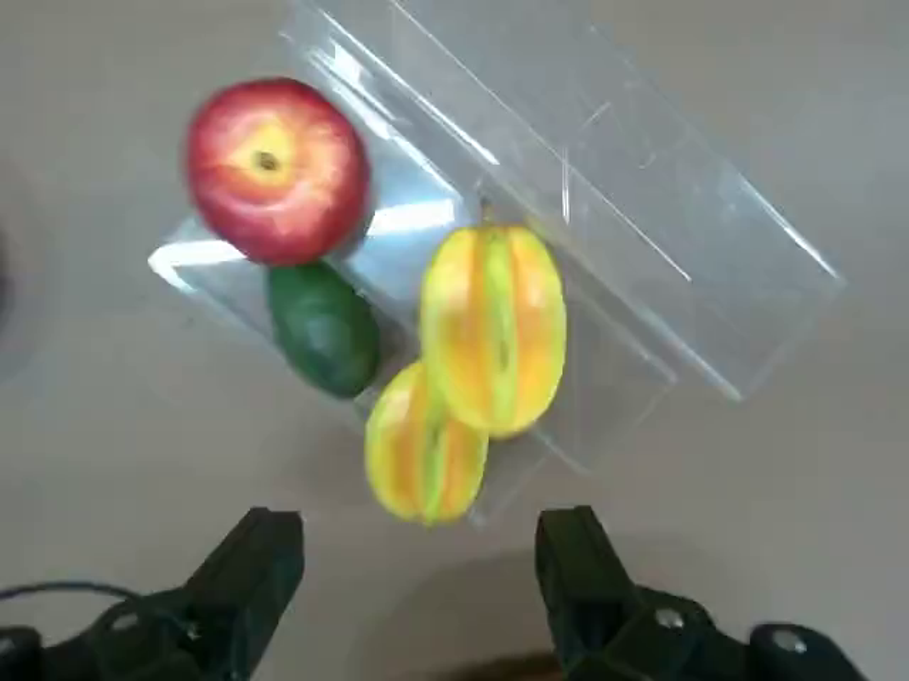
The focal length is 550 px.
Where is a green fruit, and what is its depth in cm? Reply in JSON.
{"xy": [325, 324], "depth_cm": 30.7}
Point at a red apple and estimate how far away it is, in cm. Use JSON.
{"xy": [277, 170], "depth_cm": 22.0}
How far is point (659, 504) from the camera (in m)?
0.431
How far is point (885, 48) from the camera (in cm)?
38.7
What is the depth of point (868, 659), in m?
0.470
